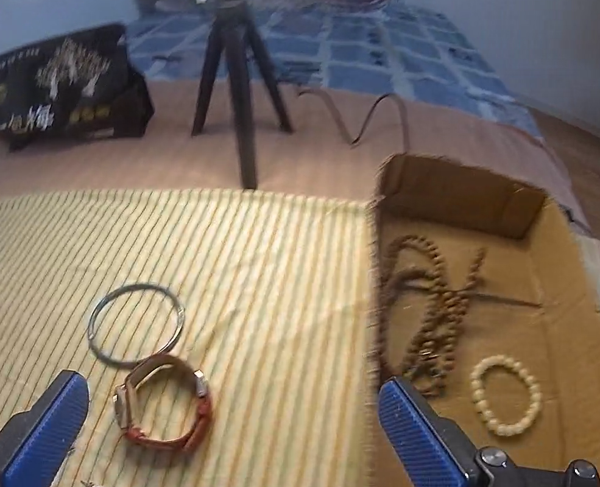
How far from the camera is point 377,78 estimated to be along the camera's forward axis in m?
0.597

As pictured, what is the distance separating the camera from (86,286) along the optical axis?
25.6 centimetres

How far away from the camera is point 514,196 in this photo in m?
0.291

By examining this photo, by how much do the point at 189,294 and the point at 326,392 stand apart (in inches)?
4.72

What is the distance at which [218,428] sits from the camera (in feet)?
0.647

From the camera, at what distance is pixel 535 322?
0.842 feet

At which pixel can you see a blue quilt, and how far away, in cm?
(379, 40), 78.1 cm

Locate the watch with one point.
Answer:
[166, 408]

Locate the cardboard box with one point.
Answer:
(580, 332)

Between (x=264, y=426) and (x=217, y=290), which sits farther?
(x=217, y=290)

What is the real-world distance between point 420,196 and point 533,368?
0.551ft

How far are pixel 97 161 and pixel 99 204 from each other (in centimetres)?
9.0

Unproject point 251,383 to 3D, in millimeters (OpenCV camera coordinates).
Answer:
(-28, 86, 218)

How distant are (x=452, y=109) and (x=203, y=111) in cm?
35.8

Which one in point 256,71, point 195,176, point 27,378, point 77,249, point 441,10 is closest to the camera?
point 27,378

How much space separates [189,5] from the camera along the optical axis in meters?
0.923

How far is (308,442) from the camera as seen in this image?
197 millimetres

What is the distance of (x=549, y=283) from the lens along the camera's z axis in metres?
0.267

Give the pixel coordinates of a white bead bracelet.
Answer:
(507, 396)

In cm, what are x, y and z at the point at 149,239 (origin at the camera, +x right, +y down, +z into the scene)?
(-12.4, -0.4, 29.4)

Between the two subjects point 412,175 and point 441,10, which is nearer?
point 412,175
